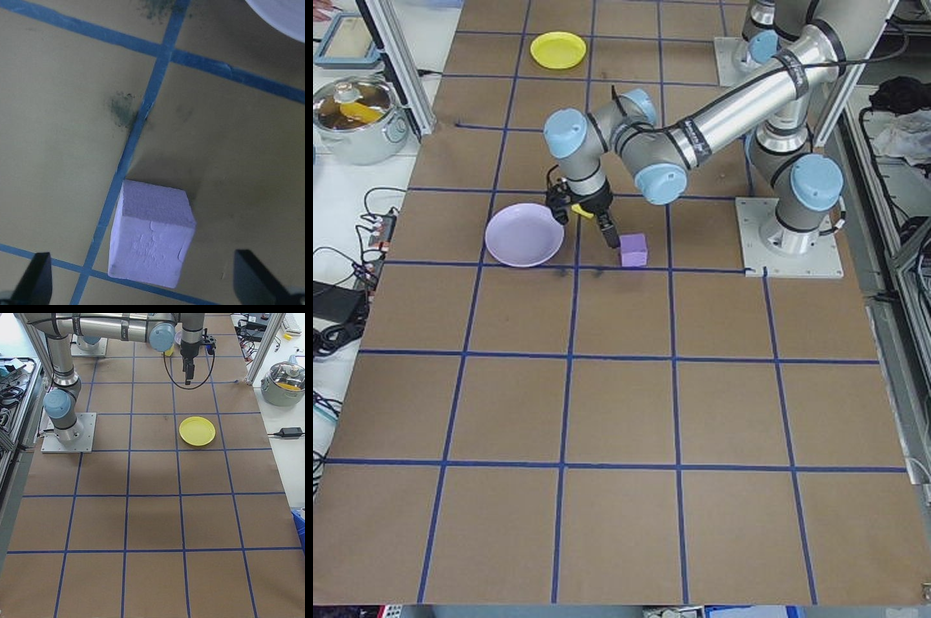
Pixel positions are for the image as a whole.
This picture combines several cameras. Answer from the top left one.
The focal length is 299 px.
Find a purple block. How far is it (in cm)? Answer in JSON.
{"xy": [150, 234], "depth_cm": 22.6}
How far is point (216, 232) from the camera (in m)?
0.294
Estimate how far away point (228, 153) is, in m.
0.261
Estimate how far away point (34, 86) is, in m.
0.247
